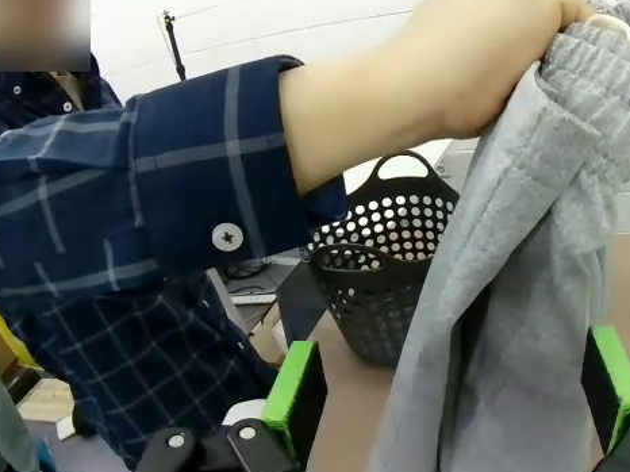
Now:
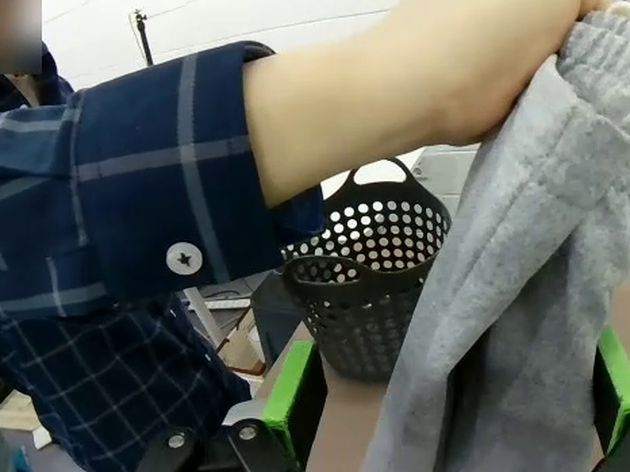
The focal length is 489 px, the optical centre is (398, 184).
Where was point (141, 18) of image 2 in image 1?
[169, 19]
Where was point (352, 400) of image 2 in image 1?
[375, 386]
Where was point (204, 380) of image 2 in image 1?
[237, 367]
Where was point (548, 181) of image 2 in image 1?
[526, 166]
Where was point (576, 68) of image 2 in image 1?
[557, 73]
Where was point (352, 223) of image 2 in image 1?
[376, 217]
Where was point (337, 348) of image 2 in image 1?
[360, 334]
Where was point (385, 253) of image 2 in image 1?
[408, 245]
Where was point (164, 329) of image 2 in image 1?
[197, 318]
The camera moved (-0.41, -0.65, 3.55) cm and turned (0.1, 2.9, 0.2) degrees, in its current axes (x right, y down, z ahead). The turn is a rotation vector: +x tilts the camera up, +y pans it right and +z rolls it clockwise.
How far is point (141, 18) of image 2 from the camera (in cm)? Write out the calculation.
Match in image 1: (169, 19)
Lens distortion: too large to triangulate
Estimated depth: about 155.8 cm
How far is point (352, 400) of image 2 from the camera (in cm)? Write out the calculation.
Match in image 1: (375, 386)
Lens distortion: too large to triangulate
Estimated depth: about 61.6 cm
